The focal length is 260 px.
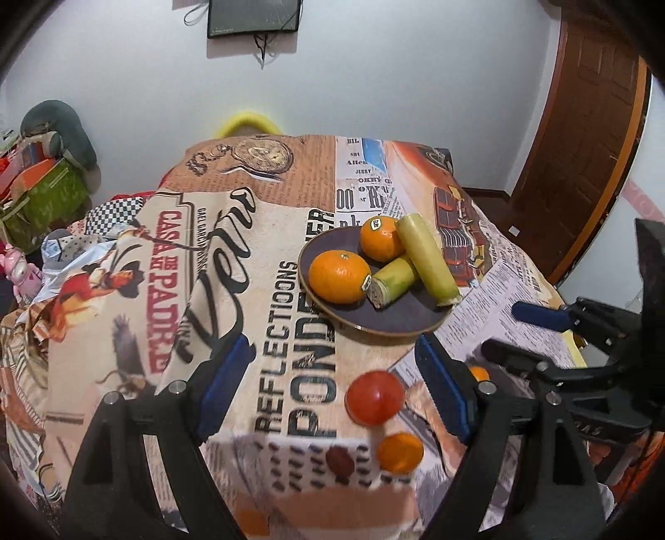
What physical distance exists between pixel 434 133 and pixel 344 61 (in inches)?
28.47

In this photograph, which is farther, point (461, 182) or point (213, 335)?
point (461, 182)

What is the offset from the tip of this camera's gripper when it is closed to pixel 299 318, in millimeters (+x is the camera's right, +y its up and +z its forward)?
(-34, -18, 131)

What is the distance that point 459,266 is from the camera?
34.9 centimetres

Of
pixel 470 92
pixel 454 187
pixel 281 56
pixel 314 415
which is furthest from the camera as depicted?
pixel 470 92

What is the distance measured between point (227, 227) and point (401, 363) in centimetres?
26.3

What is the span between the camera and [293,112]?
1084 millimetres

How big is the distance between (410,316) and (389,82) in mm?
1308

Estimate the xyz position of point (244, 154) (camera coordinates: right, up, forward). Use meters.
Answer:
(-0.168, 0.216, 0.432)

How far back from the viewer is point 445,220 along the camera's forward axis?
0.423 m

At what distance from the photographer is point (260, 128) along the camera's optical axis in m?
1.070

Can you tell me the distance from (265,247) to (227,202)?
0.329ft

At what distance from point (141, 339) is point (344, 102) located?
1311 mm

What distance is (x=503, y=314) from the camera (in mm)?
292

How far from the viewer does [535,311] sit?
15.5 centimetres

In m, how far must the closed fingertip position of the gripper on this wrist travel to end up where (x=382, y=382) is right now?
0.087

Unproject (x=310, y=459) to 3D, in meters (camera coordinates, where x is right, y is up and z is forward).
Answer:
(-0.018, -0.154, 0.163)

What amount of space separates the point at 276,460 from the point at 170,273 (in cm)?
23.7

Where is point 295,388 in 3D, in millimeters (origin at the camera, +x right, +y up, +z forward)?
(-33, -108, 210)

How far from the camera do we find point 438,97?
116.0cm

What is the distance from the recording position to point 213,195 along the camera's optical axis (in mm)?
374

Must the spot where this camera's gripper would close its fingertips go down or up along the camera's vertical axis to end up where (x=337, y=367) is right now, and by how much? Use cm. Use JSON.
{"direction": "down", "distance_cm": 5.9}

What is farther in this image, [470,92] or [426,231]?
[470,92]

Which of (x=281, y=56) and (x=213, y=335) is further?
(x=281, y=56)

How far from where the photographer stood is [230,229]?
31.1cm

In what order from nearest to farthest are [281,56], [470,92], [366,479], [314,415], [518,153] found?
[366,479] → [314,415] → [281,56] → [470,92] → [518,153]

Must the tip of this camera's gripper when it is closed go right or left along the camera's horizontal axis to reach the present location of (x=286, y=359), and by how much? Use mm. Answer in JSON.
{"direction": "left", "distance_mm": 44}
